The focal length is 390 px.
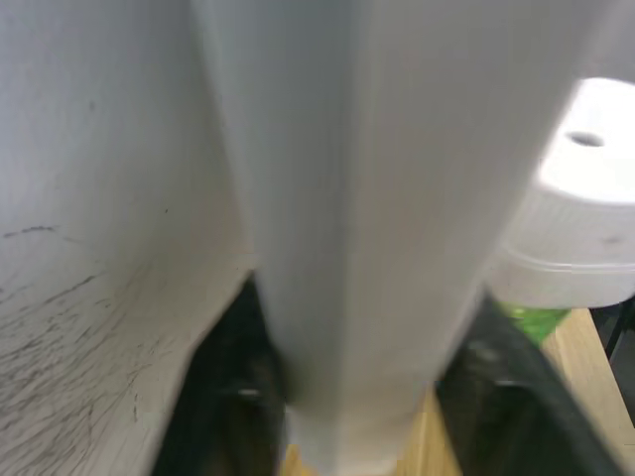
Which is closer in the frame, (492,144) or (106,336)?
(492,144)

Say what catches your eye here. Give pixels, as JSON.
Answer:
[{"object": "strip", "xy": [367, 217]}]

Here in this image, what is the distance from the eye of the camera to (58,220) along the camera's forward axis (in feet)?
0.232

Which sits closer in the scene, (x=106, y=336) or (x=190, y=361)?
(x=190, y=361)

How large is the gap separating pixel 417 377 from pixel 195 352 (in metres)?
0.036

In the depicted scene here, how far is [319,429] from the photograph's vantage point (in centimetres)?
7.5

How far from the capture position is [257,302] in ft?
0.214

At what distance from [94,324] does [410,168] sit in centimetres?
7.7

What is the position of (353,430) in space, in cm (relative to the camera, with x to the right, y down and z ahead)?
(0.7, 3.7, 7.4)

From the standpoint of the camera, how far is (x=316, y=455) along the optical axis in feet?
0.272

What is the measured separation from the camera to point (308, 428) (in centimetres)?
7.6

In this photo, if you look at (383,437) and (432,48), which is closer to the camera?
(432,48)

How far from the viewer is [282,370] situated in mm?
68

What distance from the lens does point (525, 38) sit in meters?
0.042

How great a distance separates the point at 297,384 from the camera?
68 mm

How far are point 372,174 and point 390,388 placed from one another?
0.038m

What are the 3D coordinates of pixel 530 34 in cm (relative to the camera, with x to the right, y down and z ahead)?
(2.3, -2.2, 4.2)

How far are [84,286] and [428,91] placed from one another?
7.6 centimetres
